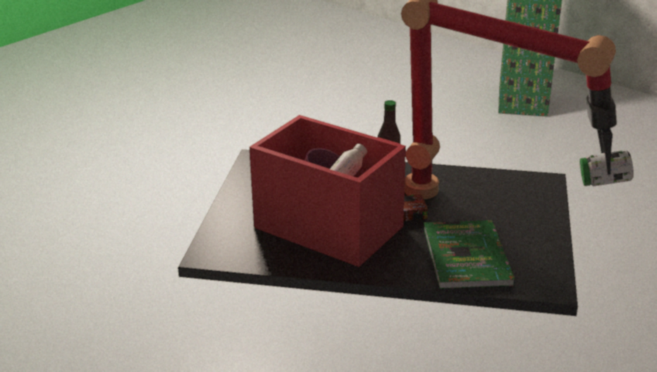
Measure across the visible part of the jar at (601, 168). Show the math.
Physical size ≈ 11.3 cm
Edge pixels: (581, 172), (632, 164)
Size in pixels = √((632 - 581)² + (172 - 164)²) = 52 px
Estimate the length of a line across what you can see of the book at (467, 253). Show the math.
Physical size ≈ 16.8 cm
Edge pixels: (431, 255), (504, 252)
Size in pixels = √((504 - 431)² + (255 - 252)²) = 73 px
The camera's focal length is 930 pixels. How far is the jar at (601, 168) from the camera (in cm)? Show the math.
Distance from the camera = focal length · physical size / size in pixels = 930 · 11.3 / 52 = 202.1 cm
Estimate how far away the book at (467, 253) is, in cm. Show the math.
Distance from the camera = focal length · physical size / size in pixels = 930 · 16.8 / 73 = 214.0 cm
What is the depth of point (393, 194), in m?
2.145
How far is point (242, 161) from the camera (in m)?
2.524
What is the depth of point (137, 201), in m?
3.557
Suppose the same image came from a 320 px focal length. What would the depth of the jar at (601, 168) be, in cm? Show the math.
Distance from the camera = focal length · physical size / size in pixels = 320 · 11.3 / 52 = 69.5 cm
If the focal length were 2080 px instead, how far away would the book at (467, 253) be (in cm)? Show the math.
Distance from the camera = focal length · physical size / size in pixels = 2080 · 16.8 / 73 = 478.7 cm
